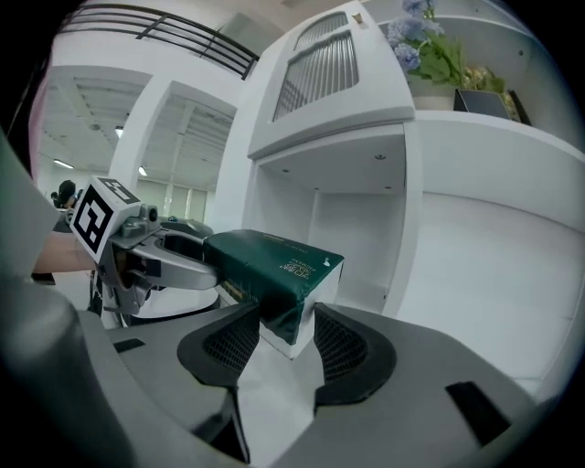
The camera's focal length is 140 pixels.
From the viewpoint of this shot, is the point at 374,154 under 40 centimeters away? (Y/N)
Y

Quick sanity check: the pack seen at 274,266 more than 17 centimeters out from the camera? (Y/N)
N

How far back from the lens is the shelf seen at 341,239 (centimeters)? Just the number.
40.1

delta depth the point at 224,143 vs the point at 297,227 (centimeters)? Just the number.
191.1

